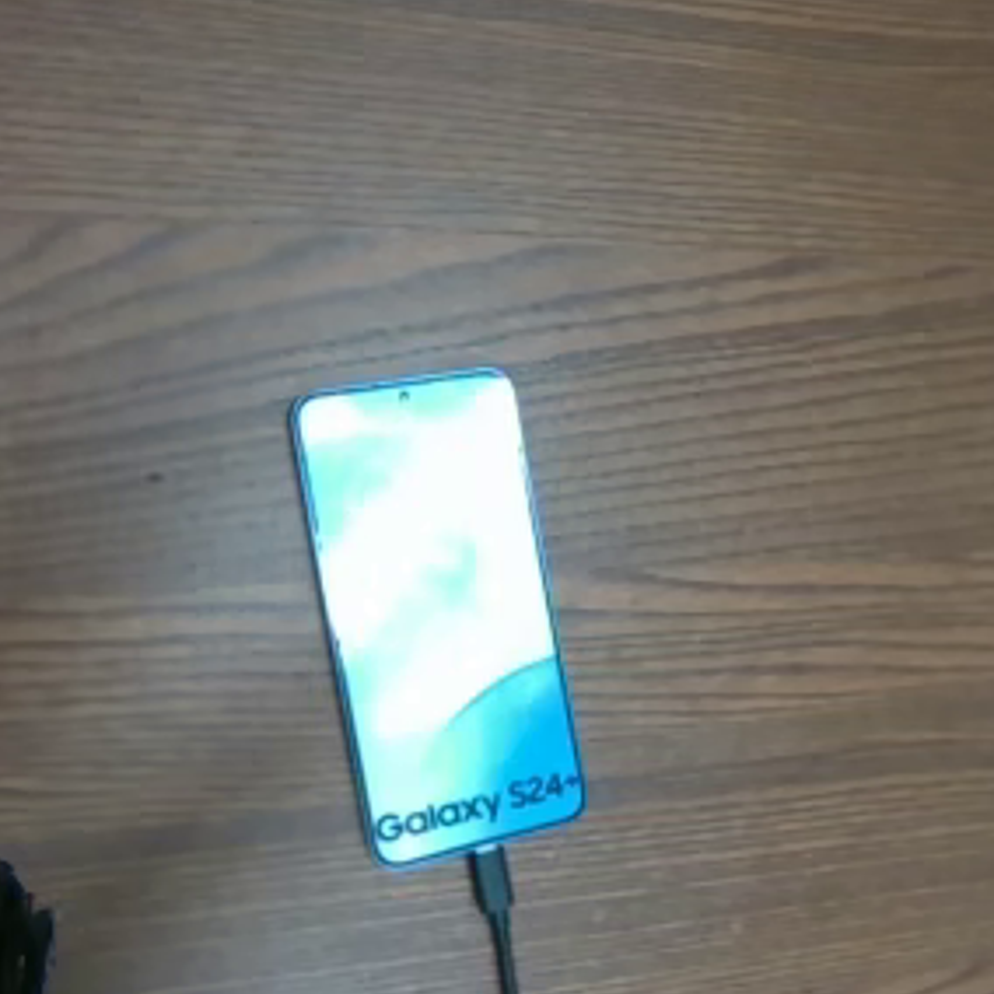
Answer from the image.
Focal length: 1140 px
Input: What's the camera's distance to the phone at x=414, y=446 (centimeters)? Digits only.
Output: 38.0
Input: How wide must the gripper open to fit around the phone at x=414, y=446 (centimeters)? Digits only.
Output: 7.4
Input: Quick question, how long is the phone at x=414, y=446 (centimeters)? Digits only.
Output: 15.6
